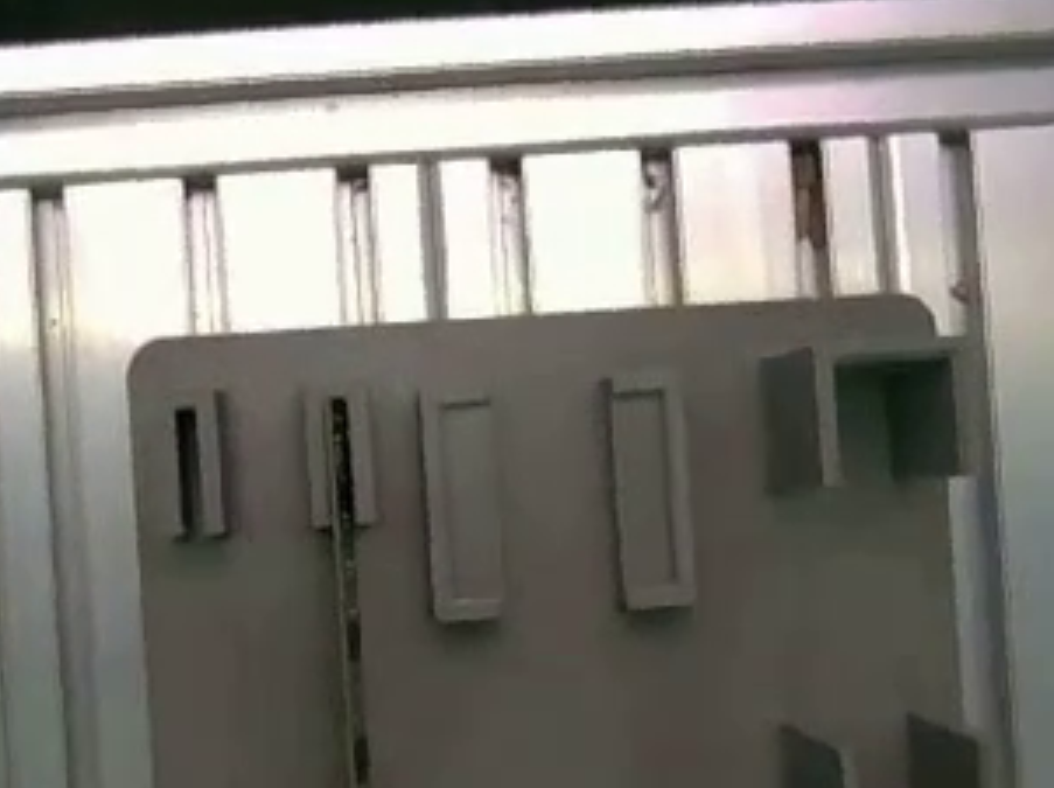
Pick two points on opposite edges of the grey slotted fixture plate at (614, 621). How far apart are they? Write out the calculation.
Real size ≈ 20.5 cm
Edges: (155, 756), (956, 708)
Size in the image = √((956 - 155)² + (756 - 708)²) = 802 px
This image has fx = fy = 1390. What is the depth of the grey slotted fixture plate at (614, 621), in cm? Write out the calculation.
Distance from the camera = focal length × real size / size in the image = 1390 × 20.5 / 802 = 35.5 cm
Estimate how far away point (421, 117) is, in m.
0.362
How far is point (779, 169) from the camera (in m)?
0.363
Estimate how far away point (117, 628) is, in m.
0.358
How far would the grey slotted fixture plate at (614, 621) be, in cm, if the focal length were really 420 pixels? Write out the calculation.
Distance from the camera = focal length × real size / size in the image = 420 × 20.5 / 802 = 10.7 cm
